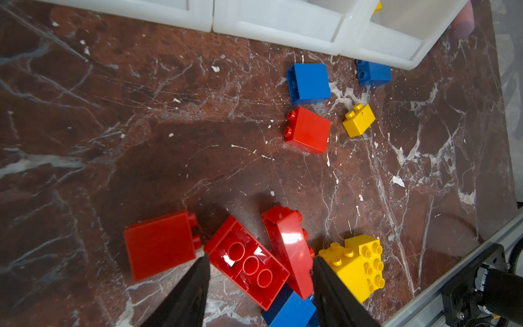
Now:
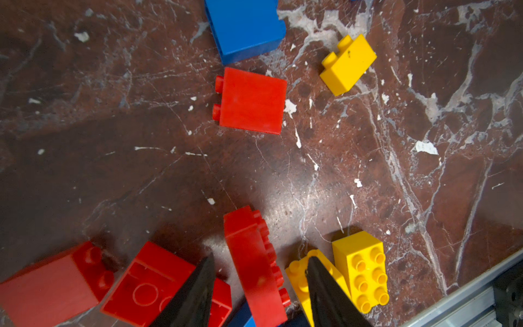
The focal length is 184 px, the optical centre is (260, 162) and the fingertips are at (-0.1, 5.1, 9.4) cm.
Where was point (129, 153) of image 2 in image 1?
[227, 148]
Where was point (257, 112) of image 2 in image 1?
[313, 136]
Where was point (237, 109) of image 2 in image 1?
[303, 133]
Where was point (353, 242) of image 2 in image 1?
[359, 240]
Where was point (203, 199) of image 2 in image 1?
[267, 190]
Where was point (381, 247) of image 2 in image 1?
[378, 242]
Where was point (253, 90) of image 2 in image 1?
[313, 123]
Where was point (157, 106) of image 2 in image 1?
[250, 120]
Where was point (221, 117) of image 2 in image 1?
[294, 135]
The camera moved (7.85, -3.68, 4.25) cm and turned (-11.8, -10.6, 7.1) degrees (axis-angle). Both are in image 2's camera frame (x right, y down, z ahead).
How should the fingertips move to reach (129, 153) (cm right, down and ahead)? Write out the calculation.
In image 1: (227, 148)
Lens distortion: small
Without the rotation = (227, 148) rotated by (11.8, 10.6, -7.1) degrees = (257, 112)
Parallax in x = 257 − 129 = 128 px
Pixels from centre = 257 − 260 = -3 px
Depth = (focal length × move right − pixels from centre × move ahead) ÷ parallax = (184 × 7.85 − (-3) × 4.25) ÷ 128 = (1444.4 − (-12.75)) ÷ 128 = 1457.15 ÷ 128 = 11.4 cm
Right of the camera = (x − centre x) × depth ÷ focal length = (129 − 260) × 11.4 ÷ 184 = -8.1 cm
Down from the camera = (y − centre y) × depth ÷ focal length = (153 − 162) × 11.4 ÷ 184 = -0.6 cm
From the fingertips = (right, down, depth) − fingertips = (-8.1, -0.6, 11.4) − (-0.1, 5.1, 9.4) = (-8.0, -5.7, 2.0) cm
Would closing now pinch that exact spot? no
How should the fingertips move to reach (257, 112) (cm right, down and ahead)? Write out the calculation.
In image 1: (313, 136)
Lens distortion: small
Without the rotation = (313, 136) rotated by (11.8, 10.6, -7.1) degrees = (350, 82)
Parallax in x = 350 − 257 = 93 px
Pixels from centre = 350 − 260 = 90 px
Depth = (focal length × move right − pixels from centre × move ahead) ÷ parallax = (184 × 7.85 − 90 × 4.25) ÷ 93 = (1444.4 − 382.5) ÷ 93 = 1061.9 ÷ 93 = 11.4 cm
Right of the camera ≈ -0.2 cm
Down from the camera ≈ -2.9 cm
From the fingertips = (right, down, depth) − fingertips = (-0.2, -2.9, 11.4) − (-0.1, 5.1, 9.4) = (-0.1, -8.0, 2.0) cm
Would closing now pinch that exact spot? no
